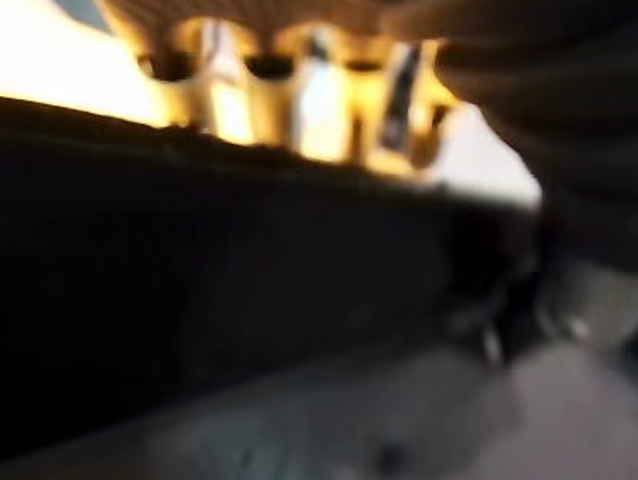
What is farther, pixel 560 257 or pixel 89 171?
pixel 560 257

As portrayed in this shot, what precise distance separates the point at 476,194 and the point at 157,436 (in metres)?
0.101

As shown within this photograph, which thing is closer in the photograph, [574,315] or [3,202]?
[3,202]

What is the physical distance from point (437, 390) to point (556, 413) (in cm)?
5.2

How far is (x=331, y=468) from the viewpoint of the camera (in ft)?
0.337

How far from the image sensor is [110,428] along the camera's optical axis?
0.081 meters

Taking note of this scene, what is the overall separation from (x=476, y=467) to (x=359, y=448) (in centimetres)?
4.1

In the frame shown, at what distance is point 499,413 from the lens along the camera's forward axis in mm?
152

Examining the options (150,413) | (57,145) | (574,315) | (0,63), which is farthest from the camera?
(0,63)

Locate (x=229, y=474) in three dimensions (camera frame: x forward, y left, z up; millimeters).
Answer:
(89, 18, -47)

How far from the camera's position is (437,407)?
0.142m

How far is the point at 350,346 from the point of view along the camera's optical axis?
0.130m

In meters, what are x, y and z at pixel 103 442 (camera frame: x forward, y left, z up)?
(0.080, 0.039, -0.037)

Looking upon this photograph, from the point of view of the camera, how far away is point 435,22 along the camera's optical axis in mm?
53

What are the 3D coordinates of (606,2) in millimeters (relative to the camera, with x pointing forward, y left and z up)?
(44, -26, 21)

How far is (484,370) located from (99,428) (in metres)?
0.131

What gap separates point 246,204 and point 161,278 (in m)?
0.021

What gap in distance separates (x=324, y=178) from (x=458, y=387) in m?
0.098

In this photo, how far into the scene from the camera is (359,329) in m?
0.127

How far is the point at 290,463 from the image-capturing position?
0.098 meters

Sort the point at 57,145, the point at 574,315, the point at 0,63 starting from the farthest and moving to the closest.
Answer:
the point at 0,63, the point at 574,315, the point at 57,145

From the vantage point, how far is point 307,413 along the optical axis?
112 mm

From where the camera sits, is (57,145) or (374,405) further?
(374,405)
